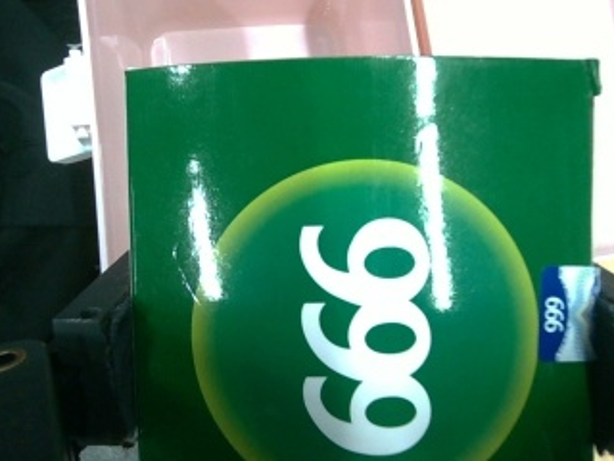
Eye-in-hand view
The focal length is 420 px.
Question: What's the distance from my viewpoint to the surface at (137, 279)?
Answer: Somewhere near 2.7in.

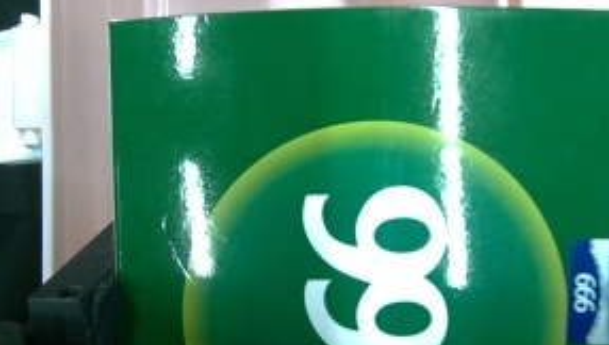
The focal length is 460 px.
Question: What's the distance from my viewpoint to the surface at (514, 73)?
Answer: Somewhere near 2.6in.

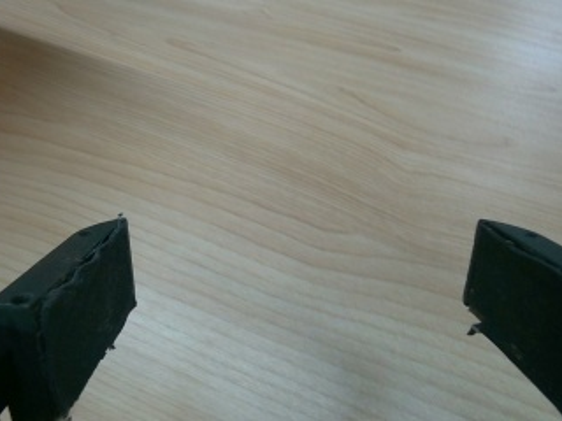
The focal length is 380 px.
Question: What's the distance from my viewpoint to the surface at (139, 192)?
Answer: Somewhere near 7.0in.

